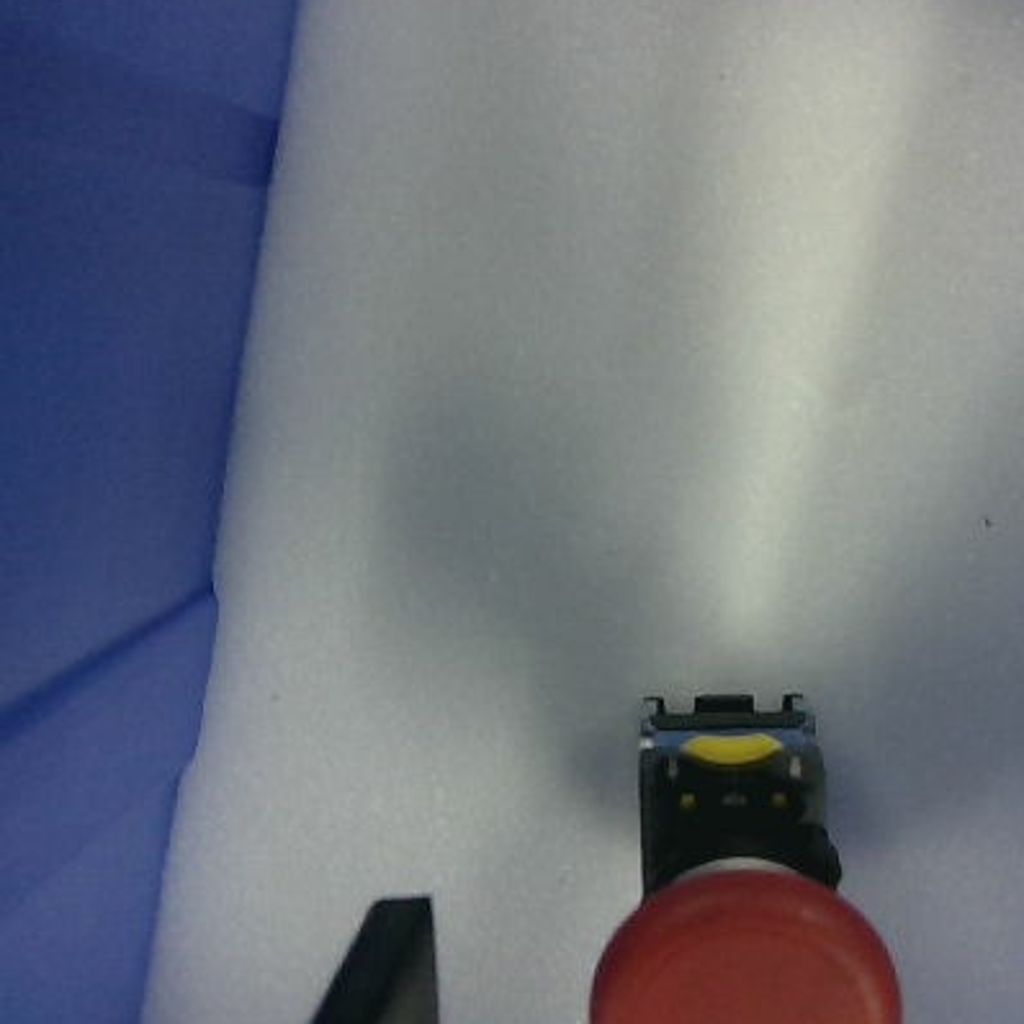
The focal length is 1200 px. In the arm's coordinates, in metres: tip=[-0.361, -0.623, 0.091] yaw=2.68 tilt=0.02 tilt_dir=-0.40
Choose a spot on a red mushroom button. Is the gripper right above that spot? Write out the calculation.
Red mushroom button: at (742, 1002)
Spot straight below the gripper: (751, 929)
Gap right in the picture ≈ -0.001 m
Gap up in the picture ≈ -0.002 m
Picture right, in the arm's axes = (cos(yaw), sin(yaw)) = (cos(2.68), sin(2.68)) = (-0.895, 0.445)
Picture up, in the arm's axes = (-sin(yaw), cos(yaw)) = (-0.445, -0.895)
Move = gap right · picture right + gap up · picture up = -0.001 · (-0.895, 0.445) + (-0.002) · (-0.445, -0.895) = (0.002, 0.001) m
New position = tip + move = (-0.361, -0.623) + (0.002, 0.001) = (-0.359, -0.622) m
Distance to move = √(0.002² + 0.001²) = 0.002 m
Lined up (within 0.02 m)? 0.002 < 0.02, so yes
